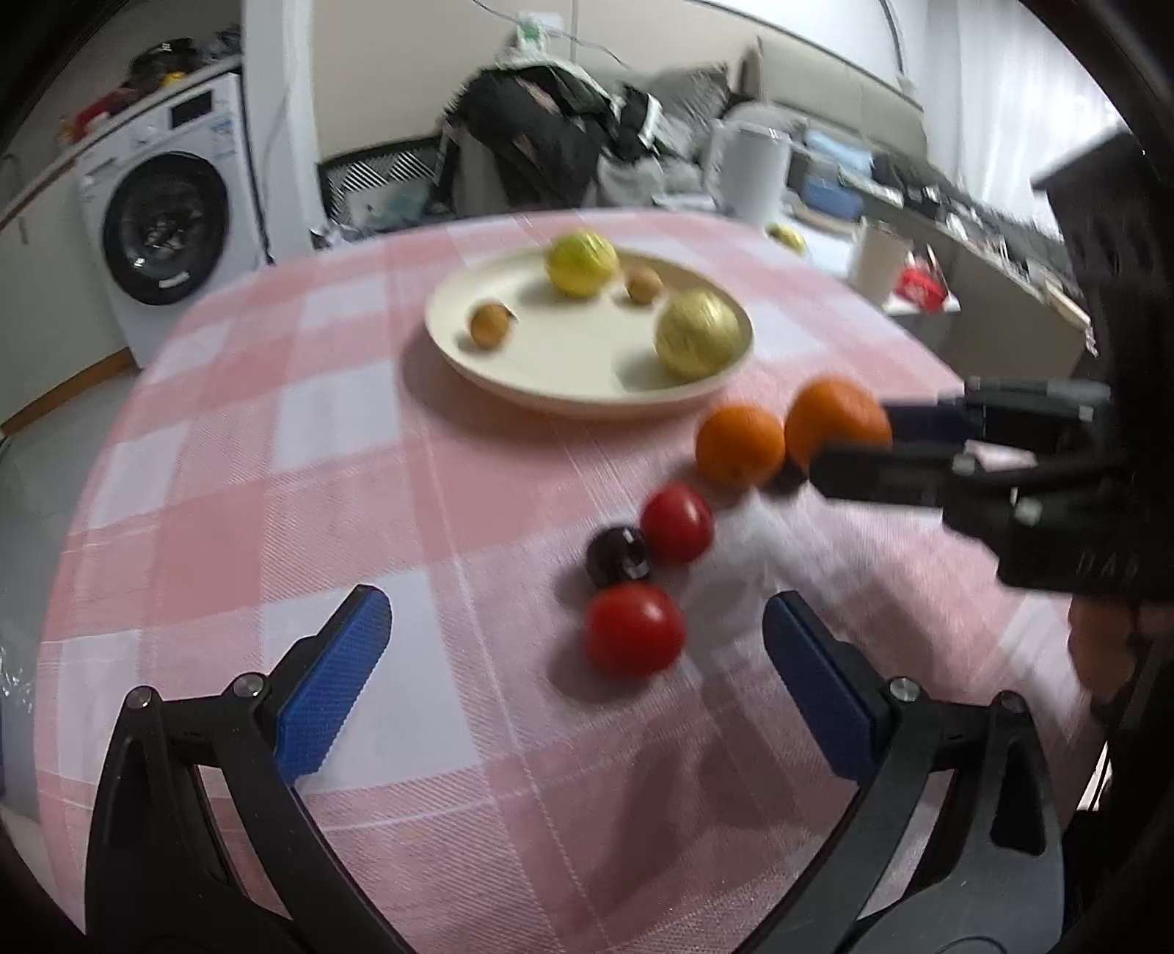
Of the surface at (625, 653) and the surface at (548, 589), the surface at (625, 653) is higher.
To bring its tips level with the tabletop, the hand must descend 1.2 inches.
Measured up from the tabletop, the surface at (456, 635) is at 0.0 inches.
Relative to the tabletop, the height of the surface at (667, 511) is 0.9 inches.
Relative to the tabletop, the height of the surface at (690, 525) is 0.9 inches.
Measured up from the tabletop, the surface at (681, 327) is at 1.6 inches.
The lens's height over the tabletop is 5.9 inches.
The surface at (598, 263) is 1.4 inches above the tabletop.
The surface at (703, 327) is 1.7 inches above the tabletop.
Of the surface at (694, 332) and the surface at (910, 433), the surface at (694, 332) is lower.
